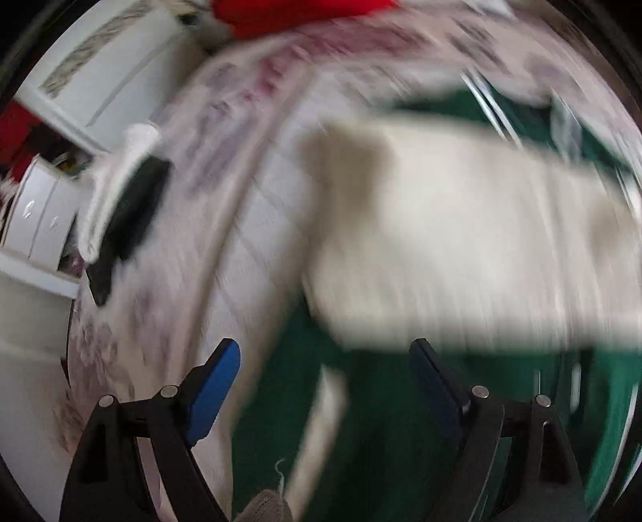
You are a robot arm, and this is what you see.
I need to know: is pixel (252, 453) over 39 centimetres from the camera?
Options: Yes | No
No
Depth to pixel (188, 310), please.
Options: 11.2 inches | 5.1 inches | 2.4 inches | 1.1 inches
11.2 inches
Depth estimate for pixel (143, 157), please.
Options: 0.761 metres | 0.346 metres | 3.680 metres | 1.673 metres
0.346 metres
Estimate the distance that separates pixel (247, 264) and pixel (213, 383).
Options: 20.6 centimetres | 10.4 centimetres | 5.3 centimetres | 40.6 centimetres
20.6 centimetres
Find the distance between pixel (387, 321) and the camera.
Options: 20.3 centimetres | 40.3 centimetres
20.3 centimetres
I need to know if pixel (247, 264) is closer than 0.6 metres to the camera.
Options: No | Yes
Yes
